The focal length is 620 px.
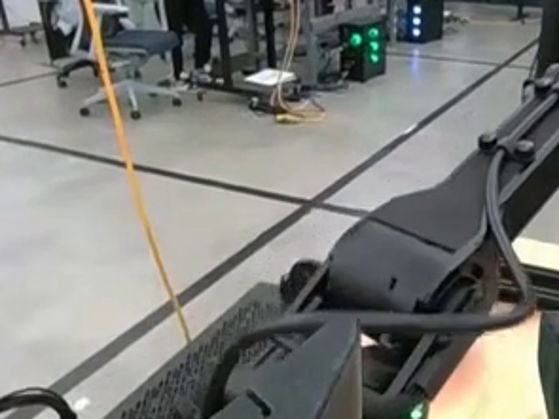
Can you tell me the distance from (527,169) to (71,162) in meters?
3.67

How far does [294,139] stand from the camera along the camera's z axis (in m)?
3.93

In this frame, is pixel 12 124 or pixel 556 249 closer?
pixel 556 249

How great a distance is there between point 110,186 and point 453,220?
10.597 ft

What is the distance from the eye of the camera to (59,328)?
2.26m

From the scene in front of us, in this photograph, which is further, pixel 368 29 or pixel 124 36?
pixel 368 29

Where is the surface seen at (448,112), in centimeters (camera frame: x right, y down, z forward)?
(121.8, -69.8, 430.1)

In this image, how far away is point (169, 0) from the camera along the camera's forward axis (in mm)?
4614

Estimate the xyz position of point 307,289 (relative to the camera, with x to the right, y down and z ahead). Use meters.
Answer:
(0.015, 0.039, 0.301)

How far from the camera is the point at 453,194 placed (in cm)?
30.5

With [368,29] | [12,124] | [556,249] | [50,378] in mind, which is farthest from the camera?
[368,29]

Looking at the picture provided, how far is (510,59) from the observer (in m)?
5.44

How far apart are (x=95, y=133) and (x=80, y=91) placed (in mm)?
1054

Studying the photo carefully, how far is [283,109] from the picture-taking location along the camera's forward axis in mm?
4371

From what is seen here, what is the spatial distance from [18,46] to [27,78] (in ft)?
2.98

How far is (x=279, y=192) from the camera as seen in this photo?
3213 mm

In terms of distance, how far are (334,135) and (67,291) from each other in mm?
2036

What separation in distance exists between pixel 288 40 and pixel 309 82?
35.1cm

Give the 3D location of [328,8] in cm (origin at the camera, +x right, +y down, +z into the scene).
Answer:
(42.6, -165.8, 512.2)

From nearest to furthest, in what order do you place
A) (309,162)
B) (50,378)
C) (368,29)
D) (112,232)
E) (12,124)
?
(50,378), (112,232), (309,162), (12,124), (368,29)

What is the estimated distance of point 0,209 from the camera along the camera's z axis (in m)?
3.19

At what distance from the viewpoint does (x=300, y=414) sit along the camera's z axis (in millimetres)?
68
